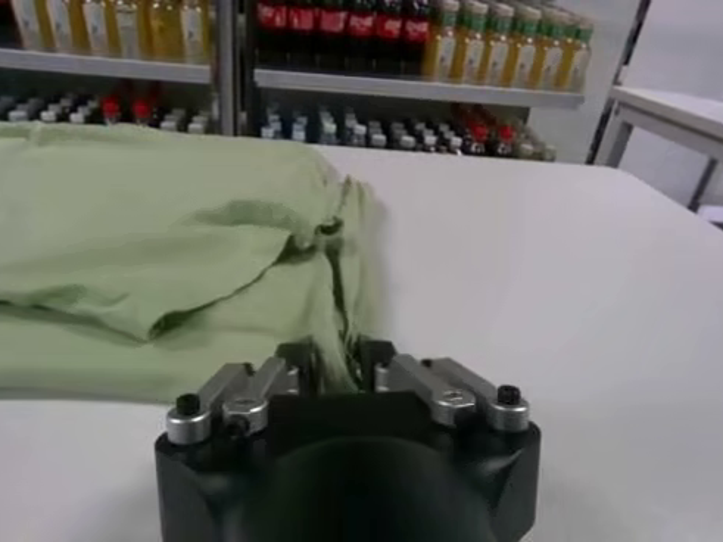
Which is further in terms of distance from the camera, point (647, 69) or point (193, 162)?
point (647, 69)

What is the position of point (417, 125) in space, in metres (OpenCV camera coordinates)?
(0.165, -0.429, 1.453)

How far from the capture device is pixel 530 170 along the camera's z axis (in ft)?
1.686

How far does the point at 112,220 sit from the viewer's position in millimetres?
315

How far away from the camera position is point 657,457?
0.202m

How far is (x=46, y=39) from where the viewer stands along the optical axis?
1119 mm

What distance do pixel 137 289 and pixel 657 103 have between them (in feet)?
3.721

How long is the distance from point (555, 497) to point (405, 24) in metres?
1.248

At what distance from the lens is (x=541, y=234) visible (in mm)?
378

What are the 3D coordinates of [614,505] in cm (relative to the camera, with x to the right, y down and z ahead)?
(9.3, 8.7, 18.0)

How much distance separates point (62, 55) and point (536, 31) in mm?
1156

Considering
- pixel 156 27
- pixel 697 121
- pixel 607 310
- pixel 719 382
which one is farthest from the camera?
pixel 156 27

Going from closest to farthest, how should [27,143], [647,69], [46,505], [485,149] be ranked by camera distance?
[46,505]
[27,143]
[485,149]
[647,69]

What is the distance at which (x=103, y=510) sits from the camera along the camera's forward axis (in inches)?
6.12

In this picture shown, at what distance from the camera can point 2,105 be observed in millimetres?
1241

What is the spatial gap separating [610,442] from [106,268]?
265 mm

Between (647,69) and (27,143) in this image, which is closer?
(27,143)

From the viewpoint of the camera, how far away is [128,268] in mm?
270

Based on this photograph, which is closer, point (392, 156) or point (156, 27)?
point (392, 156)

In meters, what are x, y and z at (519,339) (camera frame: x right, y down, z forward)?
(0.083, 0.036, 0.260)

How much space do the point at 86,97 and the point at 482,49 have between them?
1.099 meters

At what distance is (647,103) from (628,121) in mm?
70

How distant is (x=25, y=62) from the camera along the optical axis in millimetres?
1106
